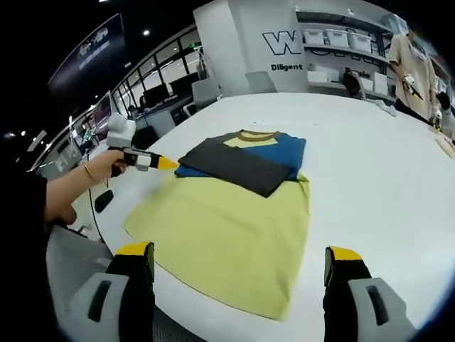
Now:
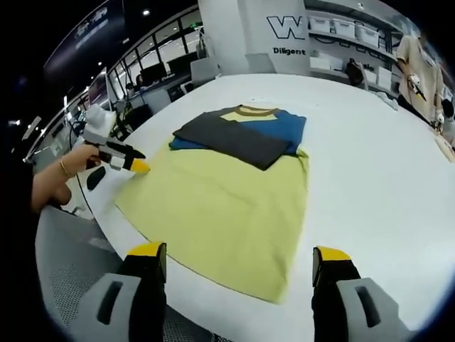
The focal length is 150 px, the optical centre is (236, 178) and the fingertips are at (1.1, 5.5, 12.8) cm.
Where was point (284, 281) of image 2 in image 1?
[286, 300]
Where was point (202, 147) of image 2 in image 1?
[207, 175]
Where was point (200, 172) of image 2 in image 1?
[206, 200]
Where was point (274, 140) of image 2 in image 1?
[275, 166]
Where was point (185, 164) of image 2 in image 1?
[190, 192]
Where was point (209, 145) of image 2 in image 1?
[213, 173]
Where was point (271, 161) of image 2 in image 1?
[273, 187]
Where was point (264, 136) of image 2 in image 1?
[266, 162]
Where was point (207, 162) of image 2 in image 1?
[212, 190]
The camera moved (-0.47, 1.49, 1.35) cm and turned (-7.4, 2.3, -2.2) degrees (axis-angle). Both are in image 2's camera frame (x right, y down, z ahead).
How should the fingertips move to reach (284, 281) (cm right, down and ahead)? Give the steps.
In image 1: (286, 300)
Lens distortion: too large to triangulate
Estimated depth ≈ 13.6 cm
Right of the camera ≈ 5.4 cm
Down from the camera ≈ 11.7 cm
Offset = (right, down, depth) − fingertips = (5.4, 11.7, 13.6) − (1.1, 5.5, 12.8) = (4.3, 6.2, 0.8) cm
If I closed now, would that point be between the fingertips? no
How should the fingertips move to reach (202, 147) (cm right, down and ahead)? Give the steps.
In image 1: (207, 175)
Lens distortion: small
Corrected for the turn = (207, 175) rotated by (7.4, -2.3, 2.2) degrees = (201, 154)
Parallax in y = 154 − 147 = 7 px, too small to triangulate
Estimated depth ≈ 32.3 cm
Right of the camera = (x − centre x) × depth / focal length = (202 − 236) × 32.3 / 150 = -7.3 cm
Down from the camera = (y − centre y) × depth / focal length = (147 − 178) × 32.3 / 150 = -6.7 cm
Offset = (right, down, depth) − fingertips = (-7.3, -6.7, 32.3) − (1.1, 5.5, 12.8) = (-8.4, -12.2, 19.5) cm
If I closed now, would that point be between the fingertips? no
